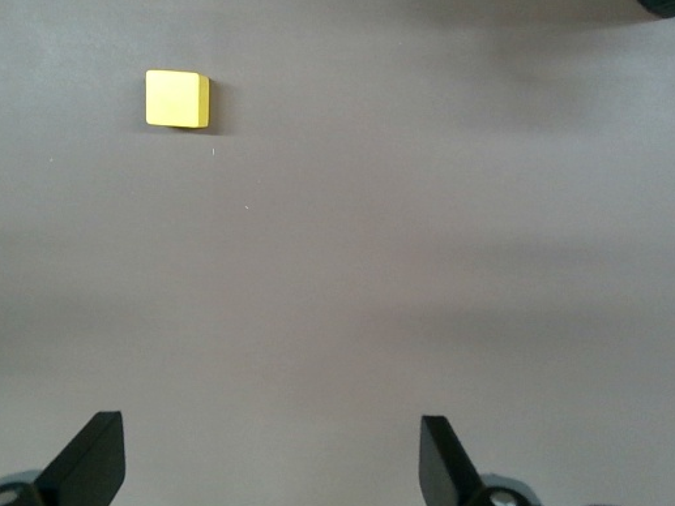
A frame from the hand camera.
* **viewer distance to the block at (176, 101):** 452mm.
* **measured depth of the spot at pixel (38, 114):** 501mm.
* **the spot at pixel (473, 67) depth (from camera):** 512mm.
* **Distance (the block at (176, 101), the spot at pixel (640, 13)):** 460mm.
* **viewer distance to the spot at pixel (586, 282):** 575mm.
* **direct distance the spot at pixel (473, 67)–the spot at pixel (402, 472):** 476mm.
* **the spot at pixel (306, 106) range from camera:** 513mm.
